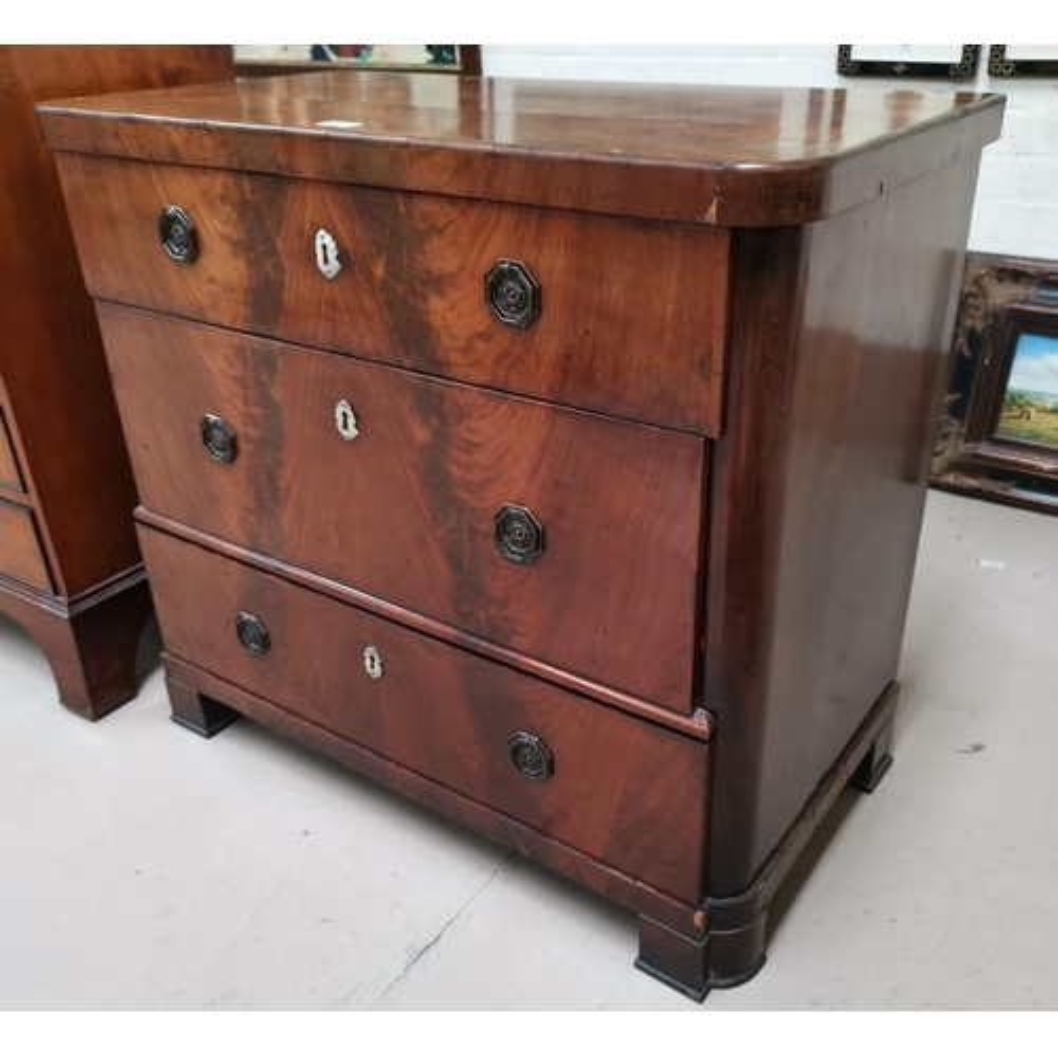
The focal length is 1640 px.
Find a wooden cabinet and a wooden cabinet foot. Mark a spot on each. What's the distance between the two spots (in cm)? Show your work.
Wooden cabinet: at (540, 445), depth ≈ 151.6 cm
Wooden cabinet foot: at (701, 957), depth ≈ 164.6 cm
Offset in the image plane ≈ 53.2 cm
Depth offset = 164.6 − 151.6 = 13.0 cm
Distance = √(offset in the image plane² + depth offset²) = √(53.2² + 13.0²) = 54.8 cm
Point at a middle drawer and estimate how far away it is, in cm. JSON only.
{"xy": [428, 494], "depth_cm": 162.4}
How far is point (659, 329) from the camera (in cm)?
139.5
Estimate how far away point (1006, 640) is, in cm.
224.0
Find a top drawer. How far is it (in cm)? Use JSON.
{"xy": [422, 282], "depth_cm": 151.4}
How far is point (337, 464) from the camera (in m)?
1.690
